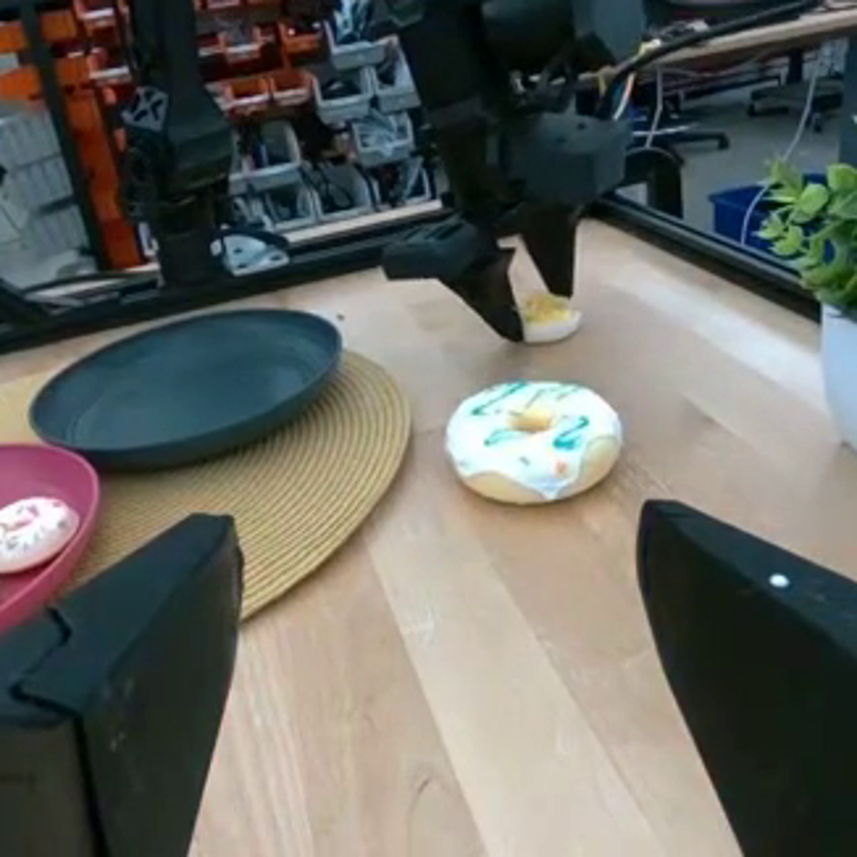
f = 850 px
Operator: Seen from the wrist camera, is moving the white donut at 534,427 toward the dark plate at 185,393 a move to the right or to the left?
Robot: left
Operator: Hey, can you tell me if the white donut is wider than 170 millimeters? Reply YES or NO.
Robot: NO
